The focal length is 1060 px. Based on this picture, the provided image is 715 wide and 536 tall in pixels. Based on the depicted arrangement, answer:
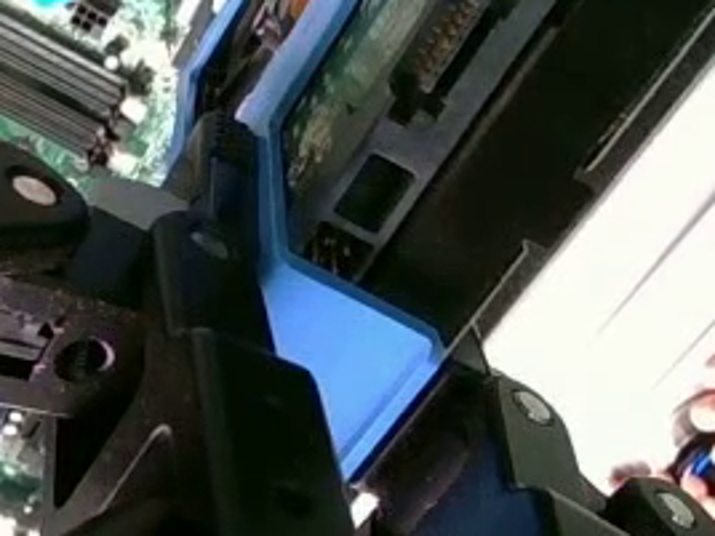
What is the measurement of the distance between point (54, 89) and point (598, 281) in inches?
9.49

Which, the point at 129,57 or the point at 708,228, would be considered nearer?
the point at 129,57

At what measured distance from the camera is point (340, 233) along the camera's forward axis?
13.7 centimetres

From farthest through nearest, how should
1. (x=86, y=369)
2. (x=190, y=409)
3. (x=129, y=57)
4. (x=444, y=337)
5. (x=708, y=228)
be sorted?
(x=708, y=228)
(x=129, y=57)
(x=444, y=337)
(x=86, y=369)
(x=190, y=409)

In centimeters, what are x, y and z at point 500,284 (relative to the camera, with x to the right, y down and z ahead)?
(1.8, 0.2, 14.0)

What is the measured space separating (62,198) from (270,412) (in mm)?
36

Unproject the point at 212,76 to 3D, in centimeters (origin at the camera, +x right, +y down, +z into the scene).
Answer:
(-3.0, -3.9, 21.4)

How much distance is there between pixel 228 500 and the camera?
0.078 m

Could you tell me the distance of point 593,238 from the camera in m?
0.456

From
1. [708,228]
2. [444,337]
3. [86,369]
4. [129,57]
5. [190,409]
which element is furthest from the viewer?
[708,228]

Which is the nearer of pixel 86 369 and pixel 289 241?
pixel 86 369

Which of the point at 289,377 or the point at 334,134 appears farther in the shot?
the point at 334,134

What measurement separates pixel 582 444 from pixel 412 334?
39.9cm

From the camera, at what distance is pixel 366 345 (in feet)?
0.422

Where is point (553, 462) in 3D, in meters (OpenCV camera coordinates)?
(0.022, 0.022, 0.122)

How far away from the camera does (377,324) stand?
0.127 metres

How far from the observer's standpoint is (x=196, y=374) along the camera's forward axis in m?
0.091

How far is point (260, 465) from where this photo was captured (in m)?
0.084

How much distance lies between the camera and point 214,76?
0.700 feet

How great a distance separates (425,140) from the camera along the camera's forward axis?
132 mm

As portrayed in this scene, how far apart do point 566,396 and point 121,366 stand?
404mm
